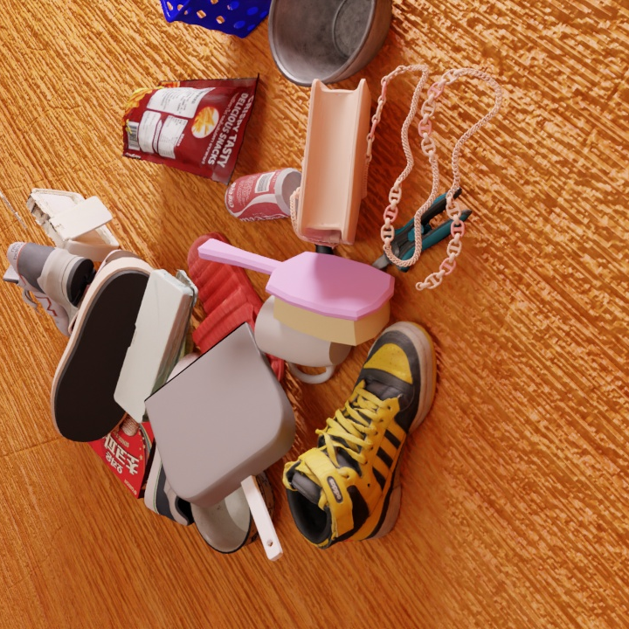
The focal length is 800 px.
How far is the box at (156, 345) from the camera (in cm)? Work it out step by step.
Edges: (181, 270), (135, 421)
Physical size across the line of sight ≈ 20.1 cm
Size in pixels = √((181 − 135)² + (421 − 270)²) = 158 px
Depth = focal length × physical size / size in pixels = 800 × 20.1 / 158 = 101.8 cm
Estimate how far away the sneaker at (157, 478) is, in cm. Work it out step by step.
Edges: (185, 355), (181, 524)
Physical size across the line of sight ≈ 21.8 cm
Size in pixels = √((185 − 181)² + (524 − 355)²) = 169 px
Depth = focal length × physical size / size in pixels = 800 × 21.8 / 169 = 103.2 cm
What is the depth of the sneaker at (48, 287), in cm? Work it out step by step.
Edges: (7, 249), (89, 284)
Physical size across the line of sight ≈ 12.9 cm
Size in pixels = √((89 − 7)² + (284 − 249)²) = 89 px
Depth = focal length × physical size / size in pixels = 800 × 12.9 / 89 = 116.0 cm
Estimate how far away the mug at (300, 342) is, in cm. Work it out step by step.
Edges: (255, 319), (335, 370)
Physical size across the line of sight ≈ 10.3 cm
Size in pixels = √((335 − 255)² + (370 − 319)²) = 95 px
Depth = focal length × physical size / size in pixels = 800 × 10.3 / 95 = 86.7 cm
